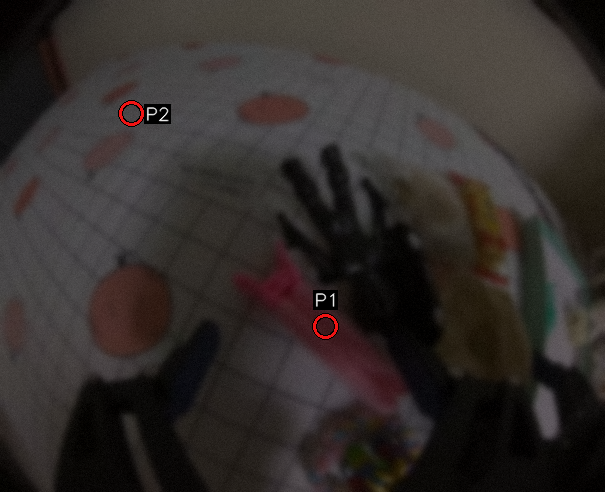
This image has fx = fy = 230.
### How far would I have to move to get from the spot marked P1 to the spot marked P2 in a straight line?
31.4 cm

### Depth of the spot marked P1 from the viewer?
10.4 cm

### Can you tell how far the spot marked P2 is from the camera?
18.4 cm

